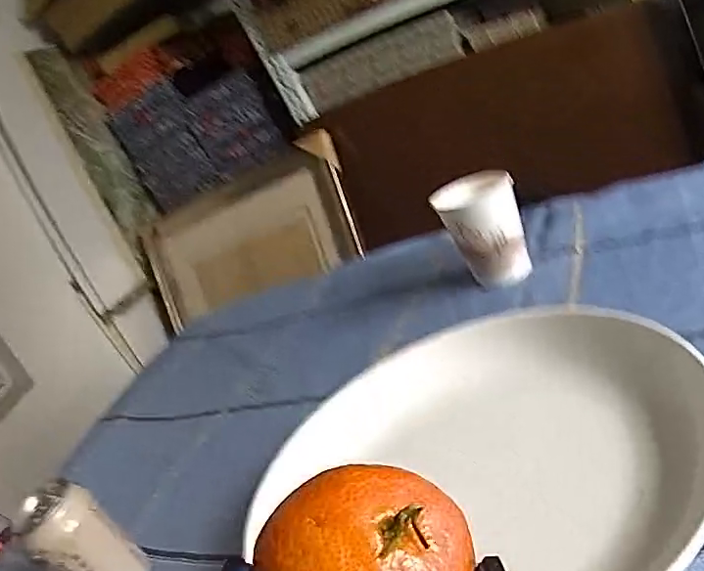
Question: between the white plate @ (637, 429) and pixel (415, 54) which is further from camera
Answer: pixel (415, 54)

Question: Checking: how far is pixel (9, 368) from my camera right now, in m?
Answer: 1.38

Question: From the camera's point of view, is pixel (91, 251) more than 0.74 m away? Answer yes or no.
Answer: yes

